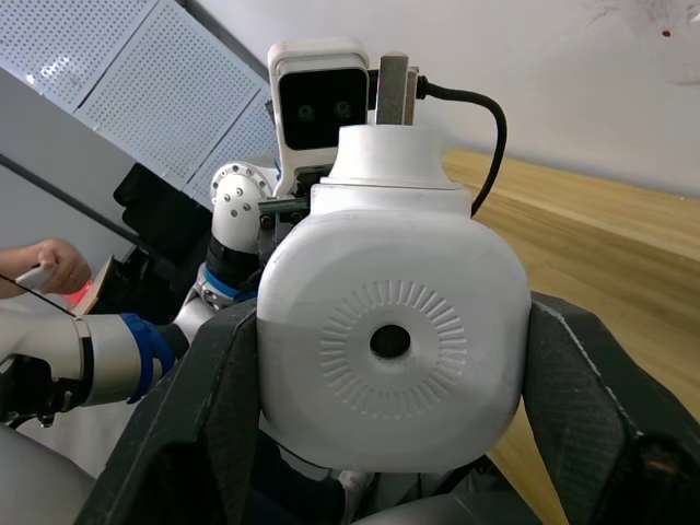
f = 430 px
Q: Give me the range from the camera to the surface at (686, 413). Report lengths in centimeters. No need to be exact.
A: 6 centimeters.
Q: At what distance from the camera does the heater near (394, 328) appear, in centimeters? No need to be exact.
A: 9 centimeters.
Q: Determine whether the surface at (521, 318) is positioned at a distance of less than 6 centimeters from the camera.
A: Nope.
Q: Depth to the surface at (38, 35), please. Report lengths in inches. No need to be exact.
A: 47 inches.
